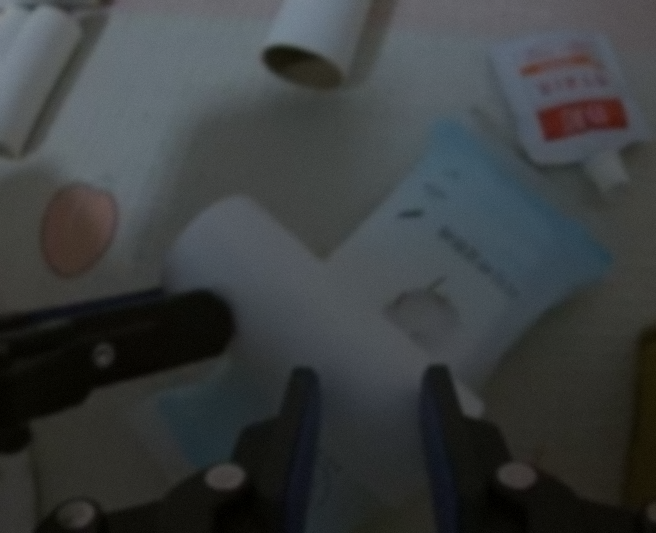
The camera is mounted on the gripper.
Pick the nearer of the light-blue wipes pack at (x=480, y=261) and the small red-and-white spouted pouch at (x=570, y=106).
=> The light-blue wipes pack.
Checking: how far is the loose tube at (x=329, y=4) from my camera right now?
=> 8.6 in.
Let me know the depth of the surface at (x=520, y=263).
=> 6.6 in.
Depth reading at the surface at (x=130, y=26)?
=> 11.3 in.
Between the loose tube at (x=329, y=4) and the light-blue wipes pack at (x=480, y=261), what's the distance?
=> 5.7 in.
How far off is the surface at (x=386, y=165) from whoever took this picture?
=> 8.9 in.
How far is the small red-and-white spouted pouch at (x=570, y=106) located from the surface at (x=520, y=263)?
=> 3.8 in.
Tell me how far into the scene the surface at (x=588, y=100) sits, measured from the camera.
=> 8.1 in.
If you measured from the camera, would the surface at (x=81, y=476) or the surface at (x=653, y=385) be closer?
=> The surface at (x=653, y=385).
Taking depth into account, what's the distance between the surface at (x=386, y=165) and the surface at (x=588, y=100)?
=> 4.1 in.
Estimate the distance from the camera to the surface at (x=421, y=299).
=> 6.6 in.
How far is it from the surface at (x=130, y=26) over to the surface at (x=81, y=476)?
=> 10.7 in.
